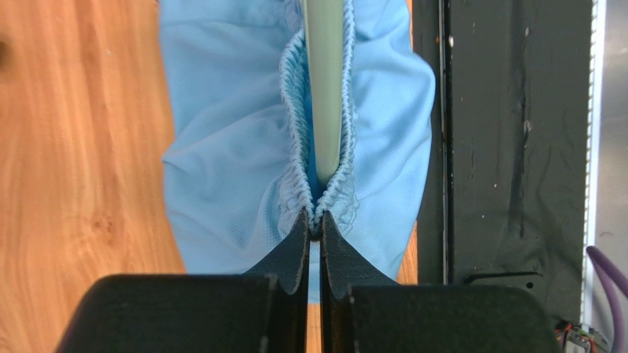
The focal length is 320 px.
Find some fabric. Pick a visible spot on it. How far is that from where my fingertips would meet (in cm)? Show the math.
Where the fingertips would meet: at (316, 220), depth: about 14.9 cm
Fabric: at (241, 185), depth: about 23.9 cm
Ahead = object depth - fingertip depth = 23.9 - 14.9 = 9.0 cm
Right of the fingertips: about -5.7 cm
Down from the fingertips: about -1.4 cm
Distance = sqrt(ahead^2 + right^2 + down^2) = sqrt(9.0^2 + (-5.7)^2 + (-1.4)^2) = 10.7 cm
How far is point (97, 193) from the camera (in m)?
0.27
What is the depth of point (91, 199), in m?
0.27
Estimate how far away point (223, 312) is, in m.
0.03
